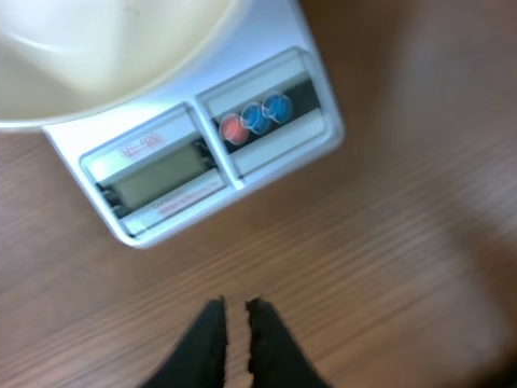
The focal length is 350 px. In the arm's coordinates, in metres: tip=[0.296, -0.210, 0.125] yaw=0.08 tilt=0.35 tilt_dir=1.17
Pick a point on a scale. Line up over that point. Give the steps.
Scale: at (168, 156)
Going straight down, the gripper lands at: (206, 215)
Error right in the picture: about -0.023 m
Error up in the picture: about 0.040 m
Picture right, in the arm's axes = (cos(yaw), sin(yaw)) = (cos(0.08), sin(0.08)) = (0.997, 0.080)
Picture up, in the arm's axes = (-sin(yaw), cos(yaw)) = (-0.080, 0.997)
Move = error right * picture right + error up * picture up = -0.023 * (0.997, 0.080) + 0.040 * (-0.080, 0.997) = (-0.026, 0.038) m
Goal = tip + move = (0.296, -0.210) + (-0.026, 0.038) = (0.270, -0.172) m
Length of the move = sqrt((-0.026)^2 + 0.038^2) = 0.046 m
Lined up before the move (within 0.02 m)? 0.046 >= 0.02, so no
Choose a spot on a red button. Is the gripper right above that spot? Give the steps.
Red button: at (233, 130)
Going straight down, the gripper lands at: (206, 215)
Error right in the picture: about 0.014 m
Error up in the picture: about 0.055 m
Picture right, in the arm's axes = (cos(yaw), sin(yaw)) = (cos(0.08), sin(0.08)) = (0.997, 0.080)
Picture up, in the arm's axes = (-sin(yaw), cos(yaw)) = (-0.080, 0.997)
Move = error right * picture right + error up * picture up = 0.014 * (0.997, 0.080) + 0.055 * (-0.080, 0.997) = (0.010, 0.056) m
Goal = tip + move = (0.296, -0.210) + (0.010, 0.056) = (0.306, -0.154) m
Length of the move = sqrt(0.010^2 + 0.056^2) = 0.057 m
Lined up (within 0.02 m)? 0.057 >= 0.02, so no
